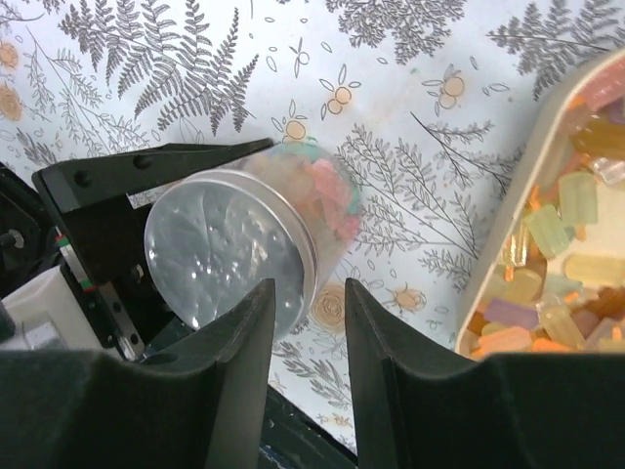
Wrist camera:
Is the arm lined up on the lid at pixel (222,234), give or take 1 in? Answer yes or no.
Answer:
no
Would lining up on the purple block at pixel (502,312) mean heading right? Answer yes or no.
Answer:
yes
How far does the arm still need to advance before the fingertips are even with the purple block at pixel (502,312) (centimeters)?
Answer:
Still 2.7 cm.
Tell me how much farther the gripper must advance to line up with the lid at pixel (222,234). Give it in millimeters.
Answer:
About 27 mm, forward only.
